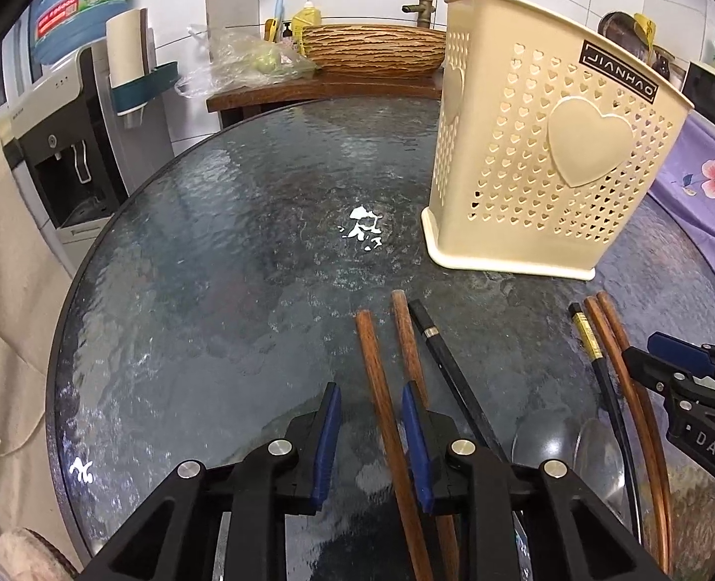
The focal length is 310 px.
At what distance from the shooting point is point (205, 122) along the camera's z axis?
0.66 meters

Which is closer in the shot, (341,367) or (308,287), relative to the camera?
(341,367)

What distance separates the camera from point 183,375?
0.13 metres

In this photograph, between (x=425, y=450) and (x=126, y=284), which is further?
(x=126, y=284)

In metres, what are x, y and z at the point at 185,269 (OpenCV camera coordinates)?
(-0.116, -0.016, 0.183)

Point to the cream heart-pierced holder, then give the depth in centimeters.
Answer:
[554, 140], 10.9 centimeters

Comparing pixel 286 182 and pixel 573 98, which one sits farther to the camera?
pixel 286 182

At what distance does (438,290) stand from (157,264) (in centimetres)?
19.3

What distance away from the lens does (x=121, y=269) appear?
0.19 metres

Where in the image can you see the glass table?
(224, 274)

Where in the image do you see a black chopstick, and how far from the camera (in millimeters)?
(444, 354), 140 millimeters

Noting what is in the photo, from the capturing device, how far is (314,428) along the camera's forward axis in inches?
3.36

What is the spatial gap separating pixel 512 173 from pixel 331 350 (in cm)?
12.5

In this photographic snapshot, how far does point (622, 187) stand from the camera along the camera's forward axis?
119mm

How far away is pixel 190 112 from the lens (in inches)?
24.71

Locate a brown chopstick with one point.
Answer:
[382, 400]

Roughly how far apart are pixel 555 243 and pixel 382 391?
0.14m

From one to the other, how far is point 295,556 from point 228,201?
0.812 feet

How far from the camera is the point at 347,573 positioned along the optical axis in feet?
0.26

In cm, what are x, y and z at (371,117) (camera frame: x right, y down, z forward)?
(1.7, -24.0, 37.7)

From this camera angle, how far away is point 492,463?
0.210 ft
